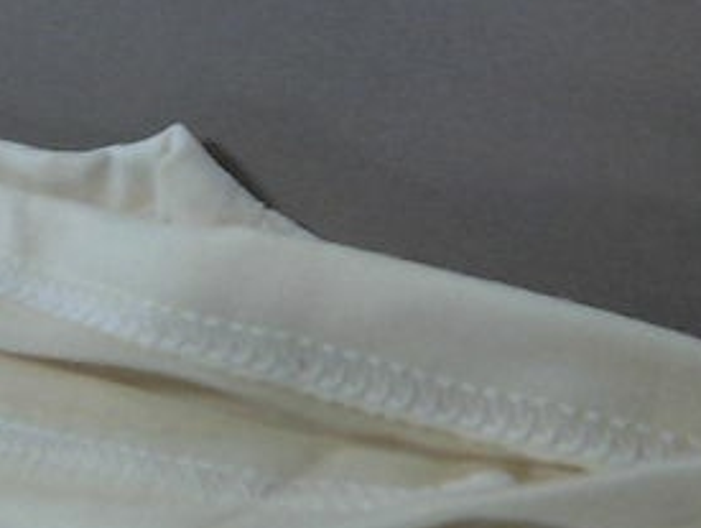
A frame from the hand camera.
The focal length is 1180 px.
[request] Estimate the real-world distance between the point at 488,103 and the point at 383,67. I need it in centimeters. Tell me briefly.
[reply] ~2 cm
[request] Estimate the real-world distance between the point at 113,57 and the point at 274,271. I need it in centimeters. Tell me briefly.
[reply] ~5 cm
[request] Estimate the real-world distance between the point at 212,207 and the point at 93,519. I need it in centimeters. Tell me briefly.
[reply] ~5 cm
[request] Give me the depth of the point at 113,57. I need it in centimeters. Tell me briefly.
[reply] Close to 20 cm.
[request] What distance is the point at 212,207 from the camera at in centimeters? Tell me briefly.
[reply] 19 cm.
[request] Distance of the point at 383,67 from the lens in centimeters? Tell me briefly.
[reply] It's 18 cm away.
